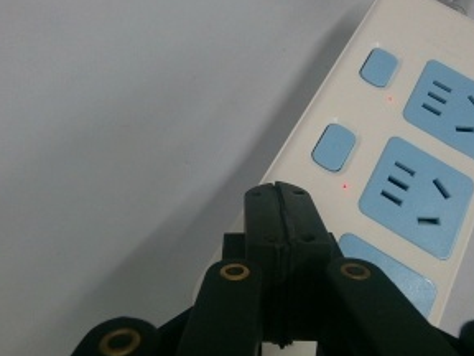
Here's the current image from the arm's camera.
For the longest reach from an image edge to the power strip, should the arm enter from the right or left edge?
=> left
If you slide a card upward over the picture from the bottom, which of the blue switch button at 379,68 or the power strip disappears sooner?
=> the power strip
